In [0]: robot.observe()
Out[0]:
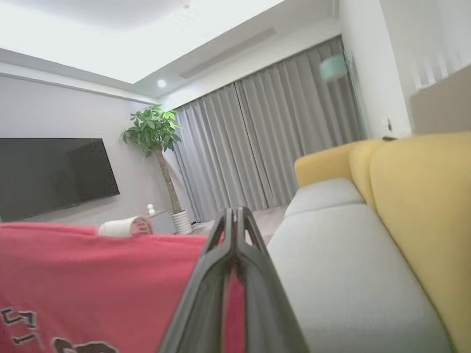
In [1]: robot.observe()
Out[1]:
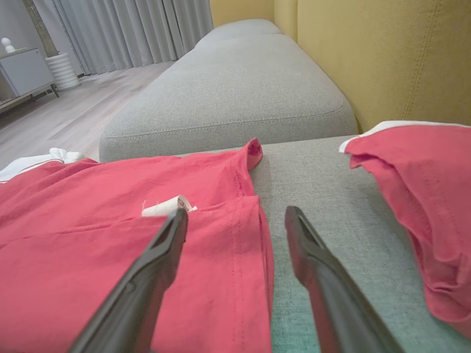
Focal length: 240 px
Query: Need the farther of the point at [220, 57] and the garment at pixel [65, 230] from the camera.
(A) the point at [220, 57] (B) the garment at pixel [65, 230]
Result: (A) the point at [220, 57]
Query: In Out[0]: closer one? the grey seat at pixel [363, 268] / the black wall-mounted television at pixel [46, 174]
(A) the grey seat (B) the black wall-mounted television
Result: (A) the grey seat
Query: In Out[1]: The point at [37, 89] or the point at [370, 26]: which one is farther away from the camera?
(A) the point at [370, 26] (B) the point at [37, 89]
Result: (B) the point at [37, 89]
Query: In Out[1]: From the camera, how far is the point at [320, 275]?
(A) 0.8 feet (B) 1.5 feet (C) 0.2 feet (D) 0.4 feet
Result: (C) 0.2 feet
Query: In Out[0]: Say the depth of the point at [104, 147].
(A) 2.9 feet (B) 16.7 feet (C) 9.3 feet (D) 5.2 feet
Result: (C) 9.3 feet
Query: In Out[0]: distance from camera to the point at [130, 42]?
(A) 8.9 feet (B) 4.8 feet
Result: (A) 8.9 feet
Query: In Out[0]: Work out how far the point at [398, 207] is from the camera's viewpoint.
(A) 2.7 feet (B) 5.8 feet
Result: (A) 2.7 feet
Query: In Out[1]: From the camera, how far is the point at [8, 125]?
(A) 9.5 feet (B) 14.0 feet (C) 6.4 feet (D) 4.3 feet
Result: (C) 6.4 feet
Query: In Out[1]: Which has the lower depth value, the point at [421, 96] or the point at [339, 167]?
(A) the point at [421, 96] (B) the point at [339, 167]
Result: (B) the point at [339, 167]
